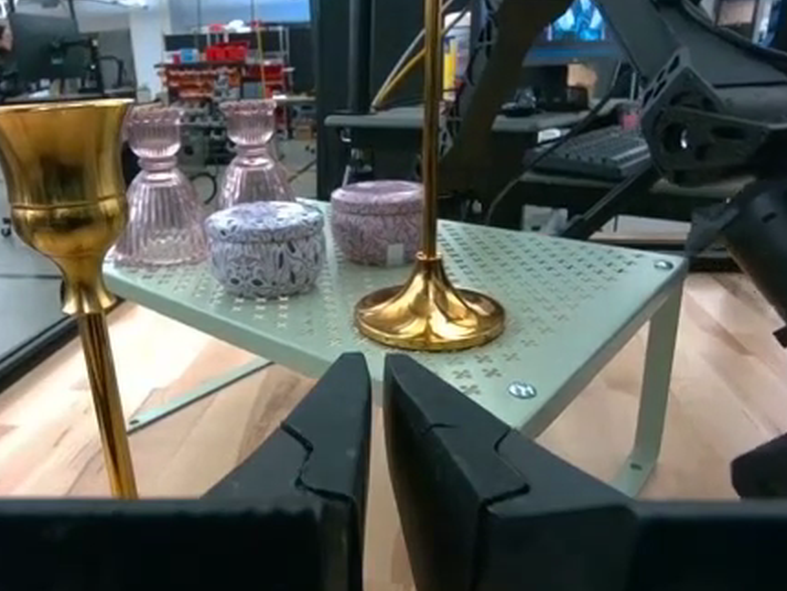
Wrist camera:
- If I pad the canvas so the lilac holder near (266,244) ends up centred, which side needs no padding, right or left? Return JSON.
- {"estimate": "right"}
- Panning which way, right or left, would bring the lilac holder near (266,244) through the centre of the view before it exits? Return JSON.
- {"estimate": "left"}
